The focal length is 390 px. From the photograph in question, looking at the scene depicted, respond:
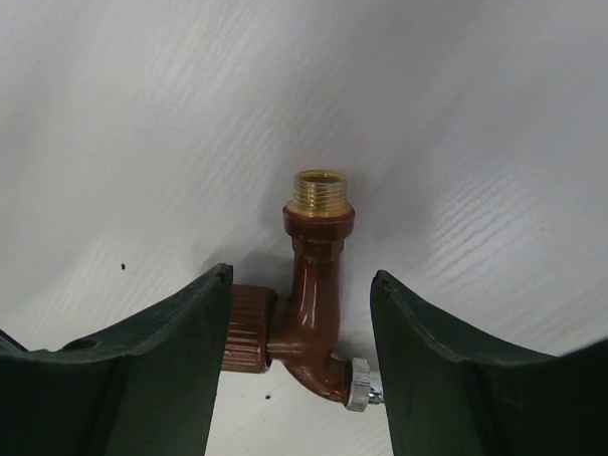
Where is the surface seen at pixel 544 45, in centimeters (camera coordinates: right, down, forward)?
(7.7, -5.8, 12.4)

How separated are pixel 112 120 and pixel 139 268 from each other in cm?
7.1

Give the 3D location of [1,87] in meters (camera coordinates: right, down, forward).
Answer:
(-0.130, -0.060, 0.169)

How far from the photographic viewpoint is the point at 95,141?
170 mm

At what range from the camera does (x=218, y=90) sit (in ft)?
0.493

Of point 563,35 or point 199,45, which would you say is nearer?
point 563,35

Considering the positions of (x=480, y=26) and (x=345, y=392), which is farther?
(x=345, y=392)

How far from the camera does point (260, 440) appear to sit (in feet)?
0.733

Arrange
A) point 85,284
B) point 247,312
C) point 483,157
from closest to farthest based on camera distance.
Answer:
point 483,157 < point 247,312 < point 85,284

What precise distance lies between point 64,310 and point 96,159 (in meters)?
0.095

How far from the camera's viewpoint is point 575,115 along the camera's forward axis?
129 millimetres

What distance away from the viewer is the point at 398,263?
16.3 cm

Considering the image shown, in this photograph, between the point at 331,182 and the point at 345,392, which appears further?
the point at 345,392

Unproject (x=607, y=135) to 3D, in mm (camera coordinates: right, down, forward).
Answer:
(102, -31, 129)

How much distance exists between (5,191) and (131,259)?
7.0 centimetres

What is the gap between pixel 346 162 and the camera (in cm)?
15.1

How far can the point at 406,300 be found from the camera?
0.352 ft

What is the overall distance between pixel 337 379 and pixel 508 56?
0.457 ft

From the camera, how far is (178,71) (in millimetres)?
151

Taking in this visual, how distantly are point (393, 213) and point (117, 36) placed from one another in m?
0.127

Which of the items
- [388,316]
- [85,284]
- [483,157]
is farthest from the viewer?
[85,284]

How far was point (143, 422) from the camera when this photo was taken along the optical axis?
70mm

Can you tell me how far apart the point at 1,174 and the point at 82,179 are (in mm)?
45
